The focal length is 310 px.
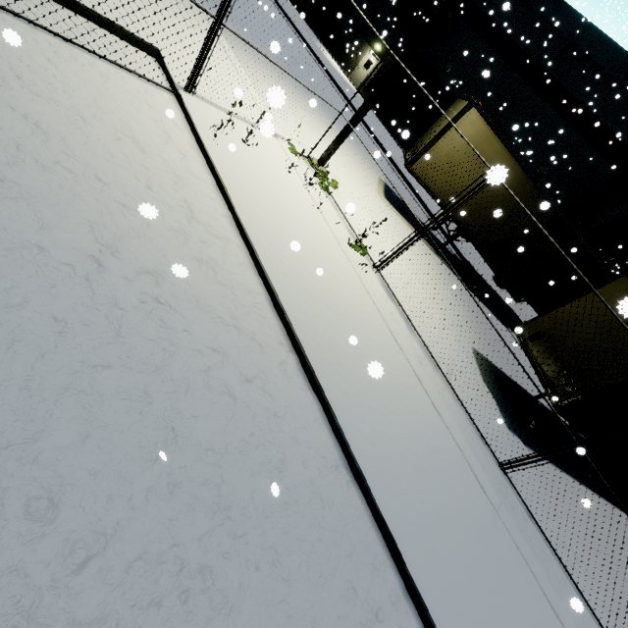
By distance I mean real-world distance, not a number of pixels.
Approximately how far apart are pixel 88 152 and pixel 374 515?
17.7ft

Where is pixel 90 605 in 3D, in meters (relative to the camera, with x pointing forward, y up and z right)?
(1.86, -1.73, -1.32)

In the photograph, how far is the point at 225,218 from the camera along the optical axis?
480cm

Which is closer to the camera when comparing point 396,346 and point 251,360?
point 251,360

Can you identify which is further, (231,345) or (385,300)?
(385,300)

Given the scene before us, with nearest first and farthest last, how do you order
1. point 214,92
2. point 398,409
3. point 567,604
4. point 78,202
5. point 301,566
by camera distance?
point 301,566 < point 78,202 < point 398,409 < point 567,604 < point 214,92

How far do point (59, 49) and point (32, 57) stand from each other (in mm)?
638

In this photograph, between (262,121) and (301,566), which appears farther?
(262,121)

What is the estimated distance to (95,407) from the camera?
2410 millimetres

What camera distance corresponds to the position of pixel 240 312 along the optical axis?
12.9 feet

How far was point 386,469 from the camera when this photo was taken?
12.8 feet

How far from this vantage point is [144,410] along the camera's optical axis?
262cm

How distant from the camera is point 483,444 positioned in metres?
6.34

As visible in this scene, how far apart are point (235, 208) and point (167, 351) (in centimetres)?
272

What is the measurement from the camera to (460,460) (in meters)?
5.14

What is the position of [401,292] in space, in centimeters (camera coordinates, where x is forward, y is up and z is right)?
(796, 53, 223)

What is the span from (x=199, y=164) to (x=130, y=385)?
3.96 meters

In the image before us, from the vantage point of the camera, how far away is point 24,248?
2.69m

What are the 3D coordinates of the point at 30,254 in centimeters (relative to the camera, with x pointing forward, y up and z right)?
(270, 51, -244)

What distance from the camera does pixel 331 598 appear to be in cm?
278

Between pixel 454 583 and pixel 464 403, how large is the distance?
12.3 feet

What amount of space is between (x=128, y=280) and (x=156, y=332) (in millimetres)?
627

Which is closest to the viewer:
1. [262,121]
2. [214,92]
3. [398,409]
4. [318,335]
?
[318,335]
